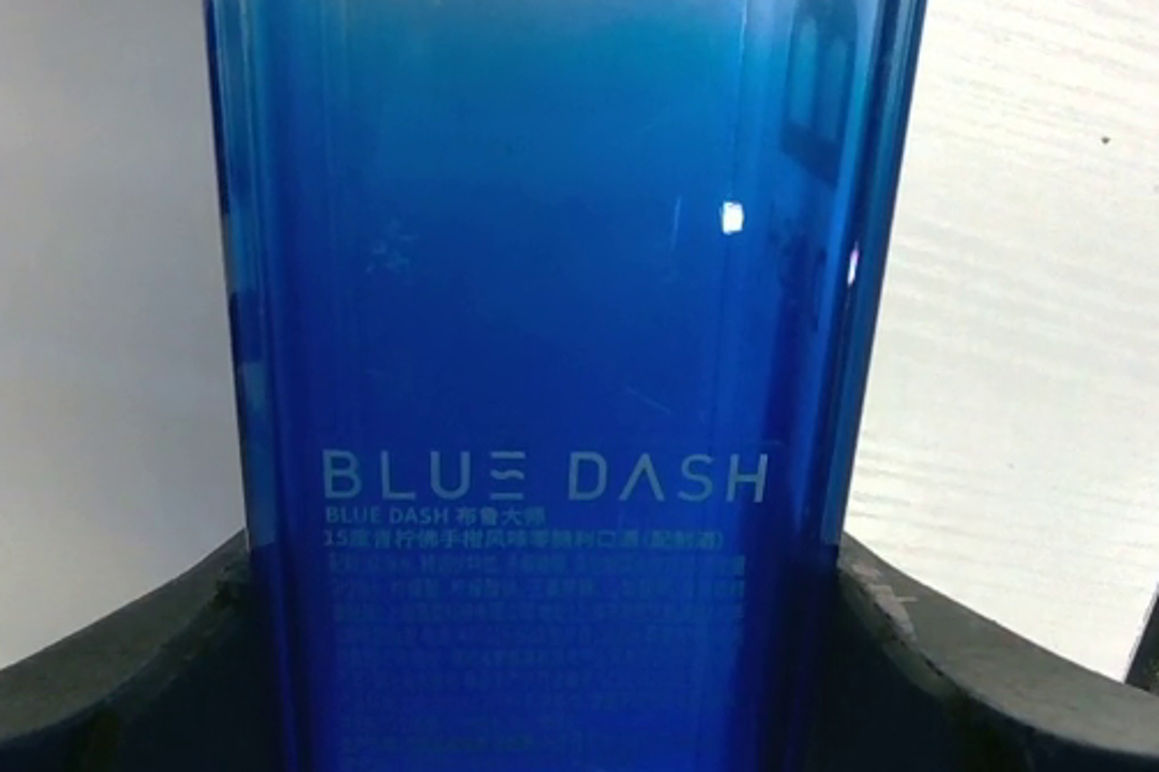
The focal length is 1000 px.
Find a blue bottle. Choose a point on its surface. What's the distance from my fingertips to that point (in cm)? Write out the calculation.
Where the fingertips would meet: pixel (544, 508), depth ≈ 14.9 cm
Blue bottle: pixel (565, 28), depth ≈ 9.2 cm
Ahead = object depth − fingertip depth = 9.2 − 14.9 = -5.7 cm
Right of the fingertips ≈ 0.3 cm
Down from the fingertips ≈ -5.1 cm
Straight-line distance = √(ahead² + right² + down²) = √((-5.7)² + 0.3² + (-5.1)²) = 7.7 cm
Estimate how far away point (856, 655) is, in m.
0.101
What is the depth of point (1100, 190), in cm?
21.8
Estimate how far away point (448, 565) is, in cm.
10.7
